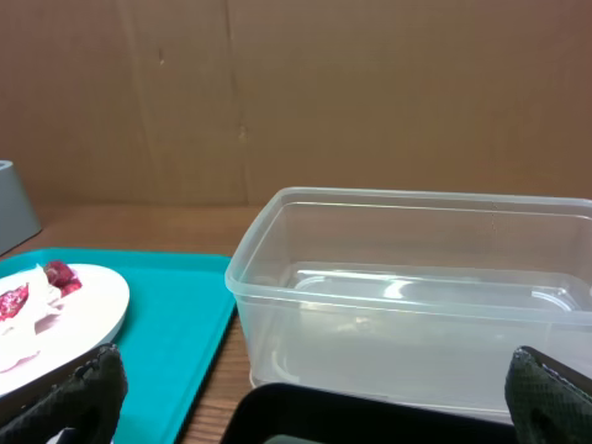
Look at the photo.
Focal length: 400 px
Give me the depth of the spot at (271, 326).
0.277 m
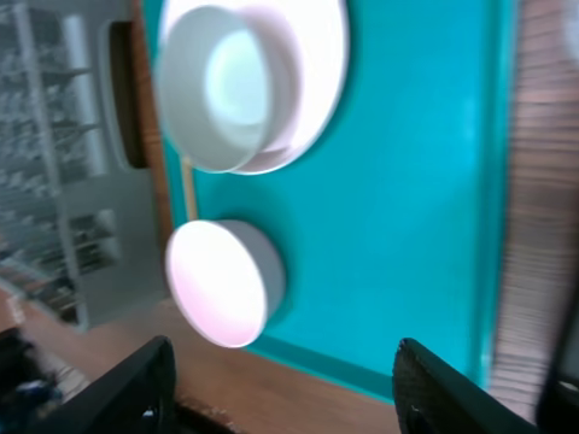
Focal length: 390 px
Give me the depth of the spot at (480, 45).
0.227 m
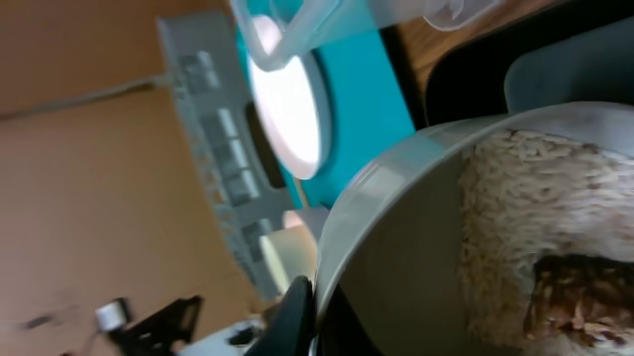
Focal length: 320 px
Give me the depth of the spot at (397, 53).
0.214 m
